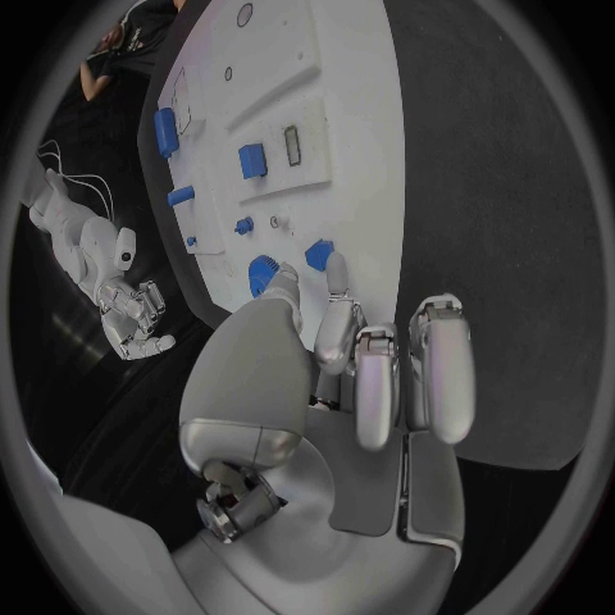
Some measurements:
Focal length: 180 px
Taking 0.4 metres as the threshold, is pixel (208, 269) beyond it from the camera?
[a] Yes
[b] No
b
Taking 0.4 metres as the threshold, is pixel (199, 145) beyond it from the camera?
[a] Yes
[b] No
b
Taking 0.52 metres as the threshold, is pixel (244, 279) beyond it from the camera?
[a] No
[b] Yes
a
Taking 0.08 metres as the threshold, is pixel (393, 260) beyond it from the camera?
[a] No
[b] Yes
b
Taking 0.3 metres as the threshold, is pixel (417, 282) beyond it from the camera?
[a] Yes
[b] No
b
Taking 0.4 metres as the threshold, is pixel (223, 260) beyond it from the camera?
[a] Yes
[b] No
b
